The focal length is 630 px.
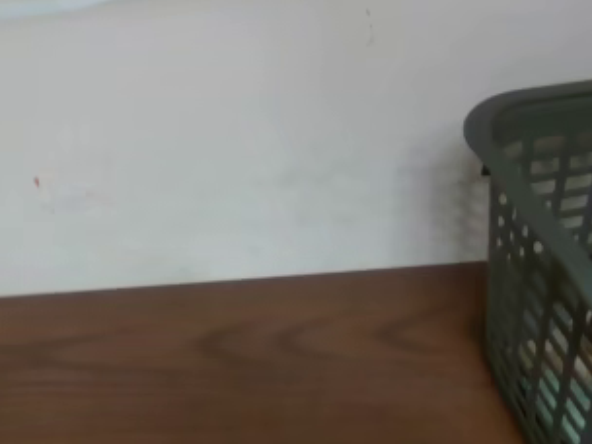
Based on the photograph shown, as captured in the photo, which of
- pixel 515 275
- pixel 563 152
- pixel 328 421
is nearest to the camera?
pixel 515 275

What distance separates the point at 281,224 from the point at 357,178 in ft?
0.34

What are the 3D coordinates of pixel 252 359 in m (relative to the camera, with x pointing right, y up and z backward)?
(-0.048, -0.148, -0.679)

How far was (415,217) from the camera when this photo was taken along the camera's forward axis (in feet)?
2.41

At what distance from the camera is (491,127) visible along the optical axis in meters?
0.50

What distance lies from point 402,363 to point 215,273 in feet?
0.81

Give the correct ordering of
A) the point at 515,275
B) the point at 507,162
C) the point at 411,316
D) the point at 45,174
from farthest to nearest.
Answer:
1. the point at 411,316
2. the point at 45,174
3. the point at 515,275
4. the point at 507,162

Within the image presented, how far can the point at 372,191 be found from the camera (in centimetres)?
70.8

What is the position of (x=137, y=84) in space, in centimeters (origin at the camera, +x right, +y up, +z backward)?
(-15.5, 13.4, -60.8)

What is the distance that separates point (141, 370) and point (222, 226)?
7.21 inches

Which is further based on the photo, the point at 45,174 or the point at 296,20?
the point at 45,174

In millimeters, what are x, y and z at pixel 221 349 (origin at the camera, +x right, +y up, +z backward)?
(-83, -140, -693)

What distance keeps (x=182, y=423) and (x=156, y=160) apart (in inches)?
10.65

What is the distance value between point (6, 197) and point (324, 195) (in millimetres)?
352

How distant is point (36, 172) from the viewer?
2.170 ft

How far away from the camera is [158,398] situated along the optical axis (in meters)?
0.64

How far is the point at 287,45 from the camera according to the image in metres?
0.60

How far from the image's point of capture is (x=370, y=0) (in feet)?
1.89

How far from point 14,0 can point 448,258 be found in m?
0.55

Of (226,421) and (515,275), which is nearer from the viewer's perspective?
(515,275)

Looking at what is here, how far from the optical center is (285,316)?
0.73m

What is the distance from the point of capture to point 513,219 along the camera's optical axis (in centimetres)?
48.3
